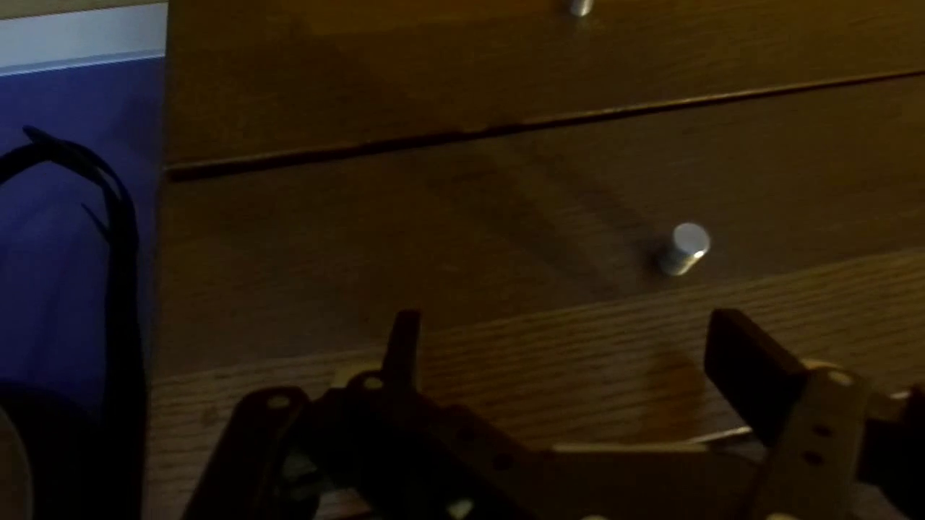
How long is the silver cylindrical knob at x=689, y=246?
19 millimeters

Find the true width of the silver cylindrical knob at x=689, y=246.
11 millimeters

